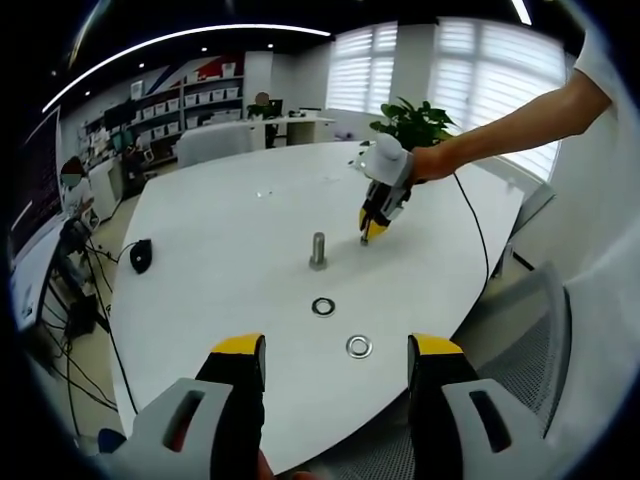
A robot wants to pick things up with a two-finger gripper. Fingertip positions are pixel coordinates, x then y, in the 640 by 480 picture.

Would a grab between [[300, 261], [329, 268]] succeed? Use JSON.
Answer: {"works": false, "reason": "misses"}

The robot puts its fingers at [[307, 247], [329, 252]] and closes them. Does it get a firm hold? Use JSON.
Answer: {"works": true}

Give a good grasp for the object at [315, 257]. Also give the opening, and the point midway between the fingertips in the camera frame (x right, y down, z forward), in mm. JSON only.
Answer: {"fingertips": [[300, 253], [334, 246]], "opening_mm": 62, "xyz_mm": [-22, 8, 359]}

